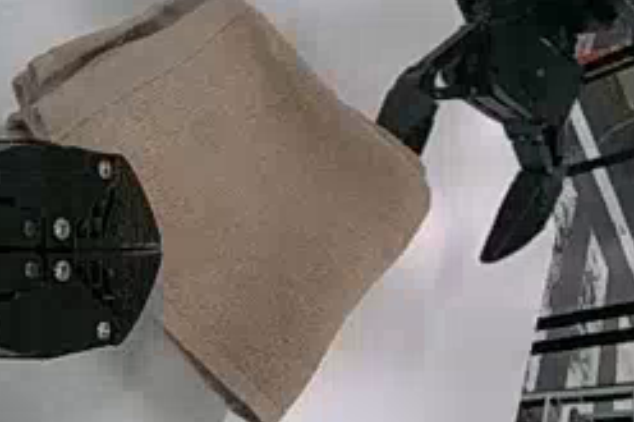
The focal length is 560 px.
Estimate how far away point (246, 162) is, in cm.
30.1
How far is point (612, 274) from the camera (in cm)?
474.9
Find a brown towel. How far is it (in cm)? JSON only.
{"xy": [287, 187], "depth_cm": 31.5}
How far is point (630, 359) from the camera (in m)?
4.564
